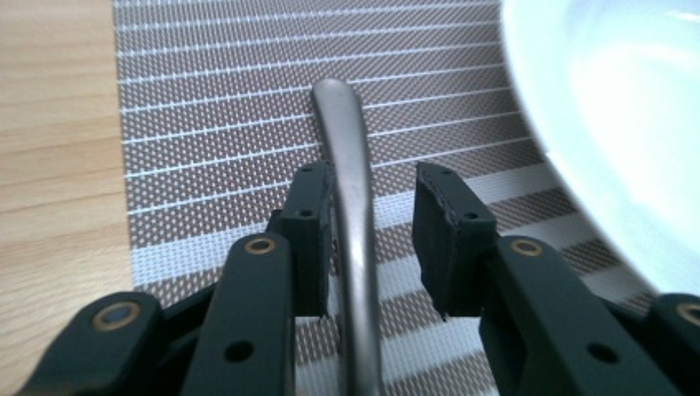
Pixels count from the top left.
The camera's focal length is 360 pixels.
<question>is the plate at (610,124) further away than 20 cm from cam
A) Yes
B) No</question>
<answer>B) No</answer>
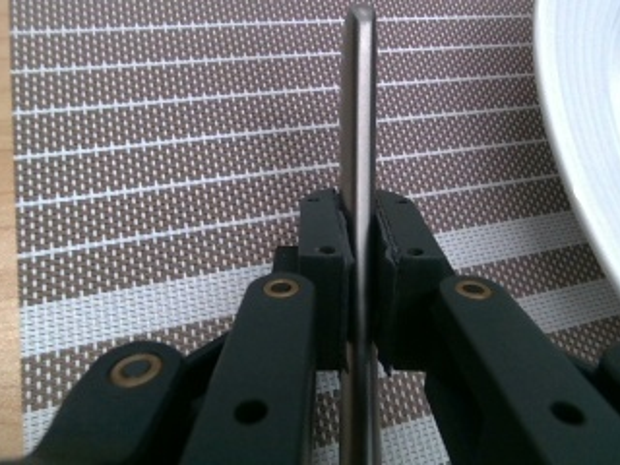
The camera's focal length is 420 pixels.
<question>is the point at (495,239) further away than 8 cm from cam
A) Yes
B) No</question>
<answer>A) Yes</answer>
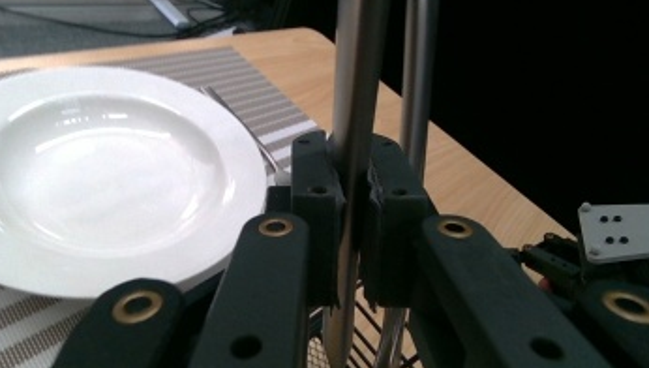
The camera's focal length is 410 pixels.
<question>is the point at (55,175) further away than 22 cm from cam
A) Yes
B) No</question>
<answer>A) Yes</answer>
